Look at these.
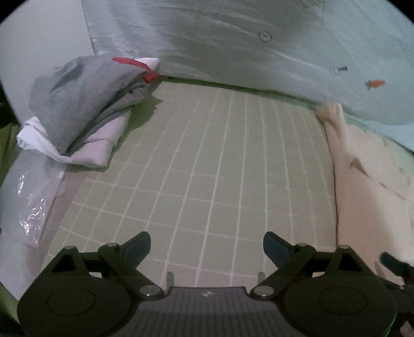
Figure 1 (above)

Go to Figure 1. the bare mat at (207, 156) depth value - 32 centimeters
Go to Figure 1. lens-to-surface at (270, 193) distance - 28 centimeters
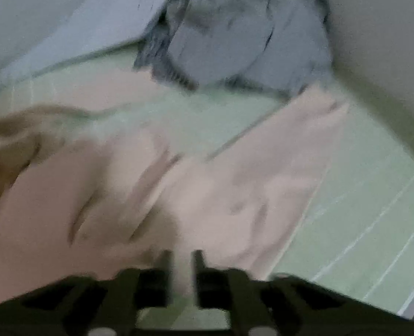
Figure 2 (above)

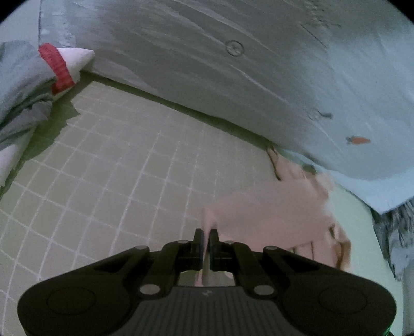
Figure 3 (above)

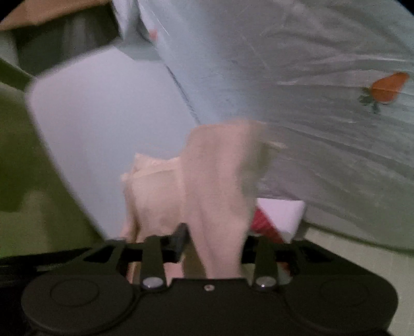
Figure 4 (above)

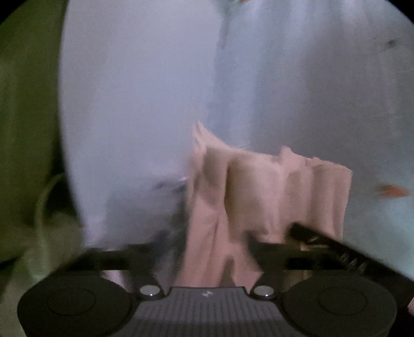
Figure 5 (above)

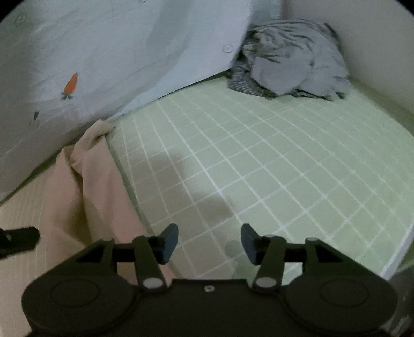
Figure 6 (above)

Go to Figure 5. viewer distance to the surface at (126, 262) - 8 centimeters
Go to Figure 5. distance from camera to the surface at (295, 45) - 25 centimeters
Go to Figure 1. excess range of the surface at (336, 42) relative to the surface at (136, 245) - 17 centimeters
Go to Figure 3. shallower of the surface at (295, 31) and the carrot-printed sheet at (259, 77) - The surface at (295, 31)
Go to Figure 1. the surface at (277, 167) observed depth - 31 centimeters
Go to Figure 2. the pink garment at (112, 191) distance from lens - 25 centimeters
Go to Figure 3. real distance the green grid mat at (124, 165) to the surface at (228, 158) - 19 centimeters
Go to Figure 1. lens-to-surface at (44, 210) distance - 23 centimeters
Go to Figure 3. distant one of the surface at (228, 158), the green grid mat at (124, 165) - The surface at (228, 158)
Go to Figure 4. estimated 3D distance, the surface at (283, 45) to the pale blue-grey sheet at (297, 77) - 5 centimeters
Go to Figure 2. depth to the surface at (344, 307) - 6 centimeters
